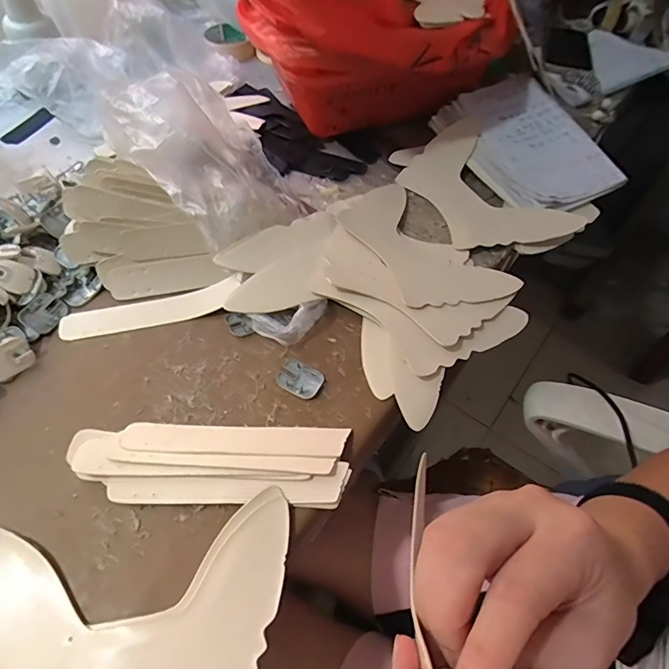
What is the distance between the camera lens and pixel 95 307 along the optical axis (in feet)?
1.526

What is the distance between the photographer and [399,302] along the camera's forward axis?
447 mm

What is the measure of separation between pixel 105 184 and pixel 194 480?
0.976 feet

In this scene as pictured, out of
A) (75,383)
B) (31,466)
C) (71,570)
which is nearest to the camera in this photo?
(71,570)

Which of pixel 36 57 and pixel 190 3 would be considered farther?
pixel 190 3

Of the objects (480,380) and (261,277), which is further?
(480,380)

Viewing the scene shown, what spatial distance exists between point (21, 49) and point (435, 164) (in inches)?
23.25

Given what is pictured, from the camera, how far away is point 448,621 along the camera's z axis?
178 mm

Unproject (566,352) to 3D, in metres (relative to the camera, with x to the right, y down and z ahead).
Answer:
(0.659, 0.052, 1.304)

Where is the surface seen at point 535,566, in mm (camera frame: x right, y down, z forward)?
(77, 89, 176)

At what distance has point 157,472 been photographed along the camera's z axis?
36.0cm

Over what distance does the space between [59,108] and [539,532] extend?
0.736 metres

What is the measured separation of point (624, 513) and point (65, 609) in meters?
0.370

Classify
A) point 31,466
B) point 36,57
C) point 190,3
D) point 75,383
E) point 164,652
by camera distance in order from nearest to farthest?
point 164,652
point 31,466
point 75,383
point 36,57
point 190,3

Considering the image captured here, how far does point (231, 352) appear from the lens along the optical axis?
0.438 meters

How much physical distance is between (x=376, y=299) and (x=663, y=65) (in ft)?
2.399

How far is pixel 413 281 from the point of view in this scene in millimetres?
465

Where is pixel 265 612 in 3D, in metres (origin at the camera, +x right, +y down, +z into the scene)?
(-0.047, 0.191, 0.316)

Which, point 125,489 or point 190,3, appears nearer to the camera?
point 125,489

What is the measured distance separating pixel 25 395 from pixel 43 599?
17.7 centimetres

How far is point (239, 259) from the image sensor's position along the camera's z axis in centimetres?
46.6

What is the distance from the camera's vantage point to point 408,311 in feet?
1.455

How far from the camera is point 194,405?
1.337 feet
